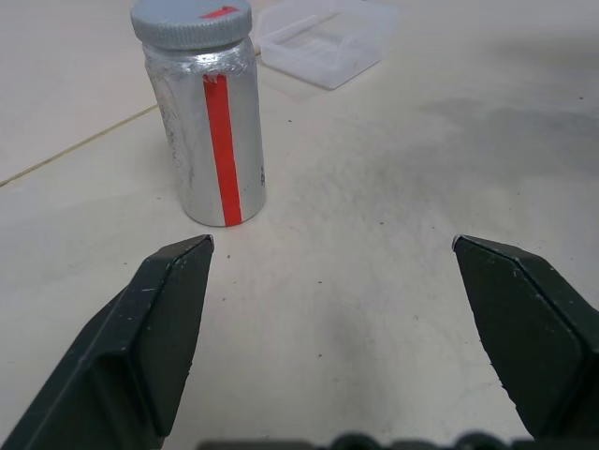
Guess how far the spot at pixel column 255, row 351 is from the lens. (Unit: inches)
6.4 inches
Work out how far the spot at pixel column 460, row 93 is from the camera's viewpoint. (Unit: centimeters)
31.8 centimeters
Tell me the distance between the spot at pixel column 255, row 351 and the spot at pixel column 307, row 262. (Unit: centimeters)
5.5 centimeters
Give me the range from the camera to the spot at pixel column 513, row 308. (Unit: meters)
0.076 meters
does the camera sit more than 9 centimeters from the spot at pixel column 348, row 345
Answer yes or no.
yes
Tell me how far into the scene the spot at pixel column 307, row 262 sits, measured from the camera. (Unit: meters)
0.197 meters
